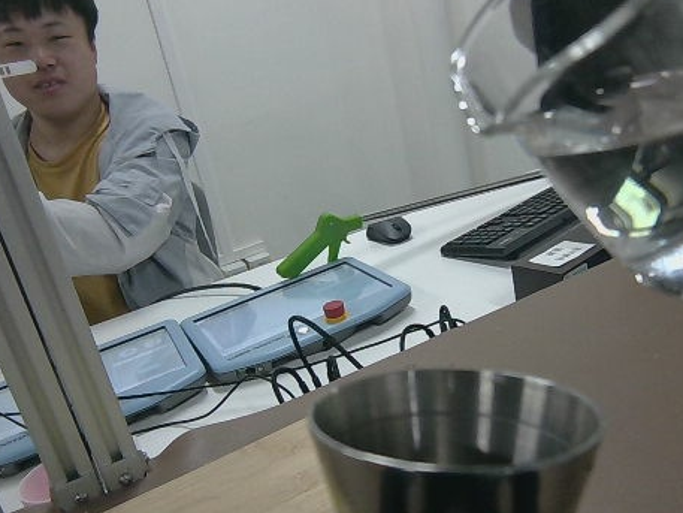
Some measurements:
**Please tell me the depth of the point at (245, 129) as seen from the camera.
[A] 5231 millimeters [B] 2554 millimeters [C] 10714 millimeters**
B

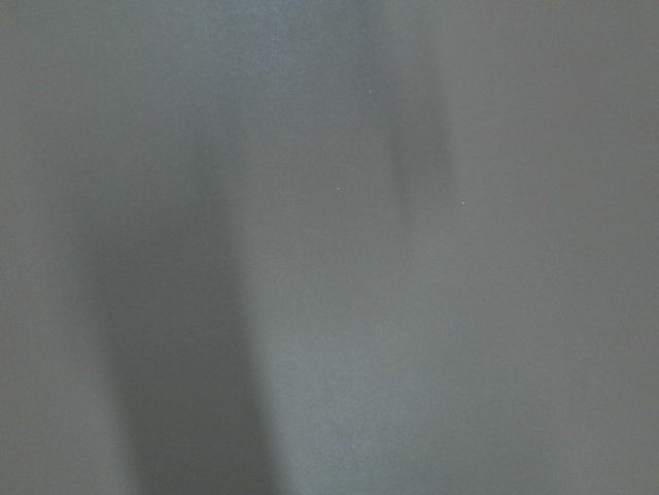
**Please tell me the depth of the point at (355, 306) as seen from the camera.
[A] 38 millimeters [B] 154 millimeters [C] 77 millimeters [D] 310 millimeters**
D

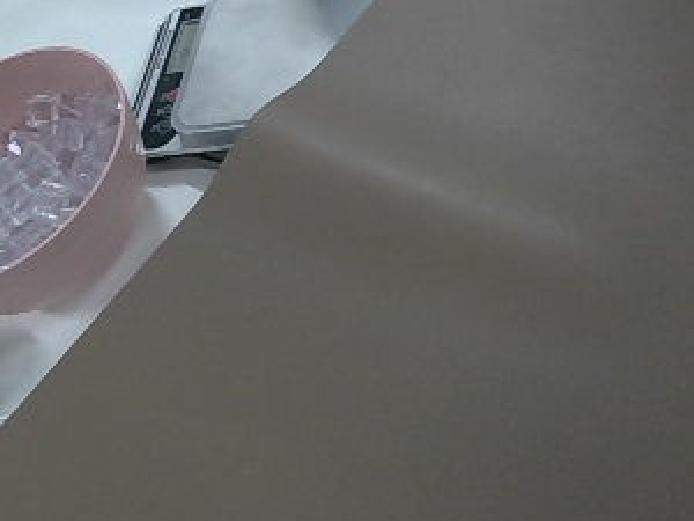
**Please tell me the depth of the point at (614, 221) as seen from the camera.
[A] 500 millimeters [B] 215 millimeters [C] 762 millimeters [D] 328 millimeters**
A

